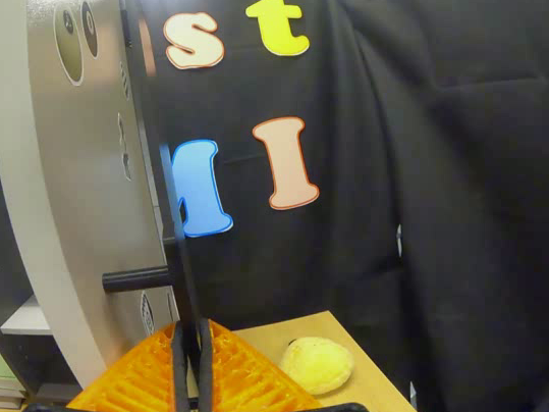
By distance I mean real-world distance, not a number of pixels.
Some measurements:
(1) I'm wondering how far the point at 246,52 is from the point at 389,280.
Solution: About 976mm
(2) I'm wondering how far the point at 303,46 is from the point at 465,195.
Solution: About 754mm
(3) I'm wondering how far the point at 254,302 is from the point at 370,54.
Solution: About 996mm
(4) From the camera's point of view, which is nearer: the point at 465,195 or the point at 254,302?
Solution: The point at 465,195
